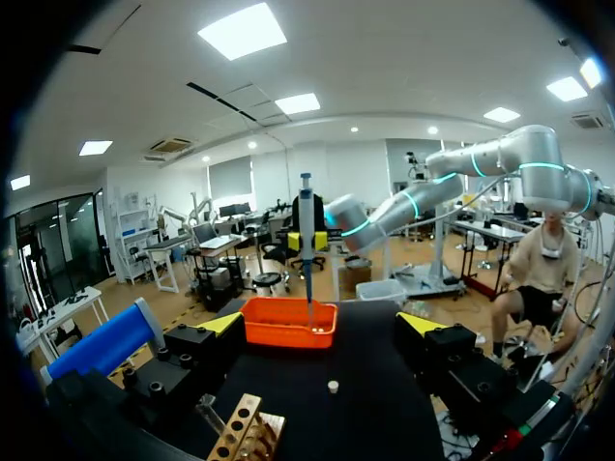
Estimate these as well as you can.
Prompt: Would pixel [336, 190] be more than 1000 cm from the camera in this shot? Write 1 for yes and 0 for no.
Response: 0

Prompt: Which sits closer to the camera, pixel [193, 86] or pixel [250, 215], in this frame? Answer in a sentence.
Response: Pixel [193, 86] is closest.

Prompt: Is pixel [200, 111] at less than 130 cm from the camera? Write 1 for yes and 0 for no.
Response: 0

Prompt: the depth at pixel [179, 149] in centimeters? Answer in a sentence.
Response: I'd estimate 353 cm.

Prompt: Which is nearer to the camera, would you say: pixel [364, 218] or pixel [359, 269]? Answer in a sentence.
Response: That would be pixel [364, 218].

